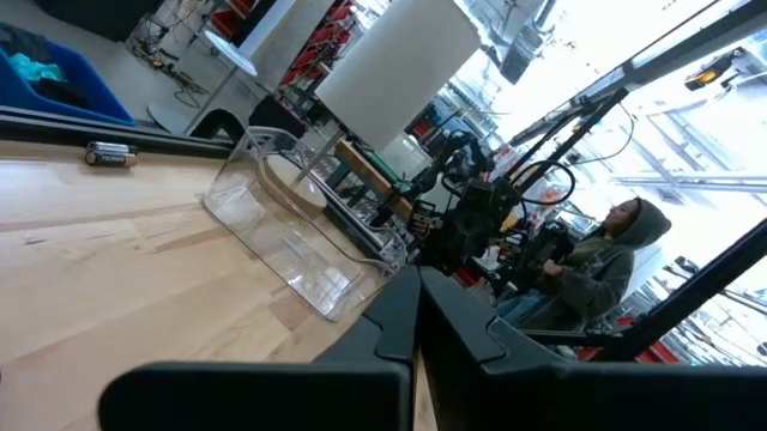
Q: In this picture, the black-and-silver battery @ (97, 157) is left of the gripper or right?
A: left
Q: how far forward must the claw go to be level with the black-and-silver battery @ (97, 157)
A: 27cm
